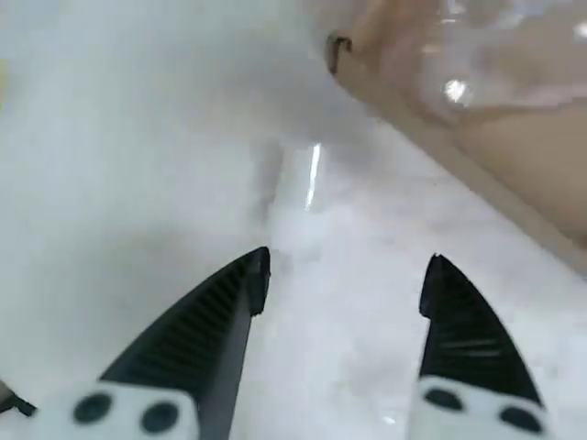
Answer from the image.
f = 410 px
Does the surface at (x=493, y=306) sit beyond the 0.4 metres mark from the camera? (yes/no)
No
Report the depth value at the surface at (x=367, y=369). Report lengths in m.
0.175 metres
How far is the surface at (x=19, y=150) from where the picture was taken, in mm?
169 millimetres
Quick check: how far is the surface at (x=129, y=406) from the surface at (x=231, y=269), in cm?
5.4 centimetres
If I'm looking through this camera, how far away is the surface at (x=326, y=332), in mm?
174 millimetres
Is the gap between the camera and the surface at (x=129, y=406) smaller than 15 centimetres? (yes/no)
Yes
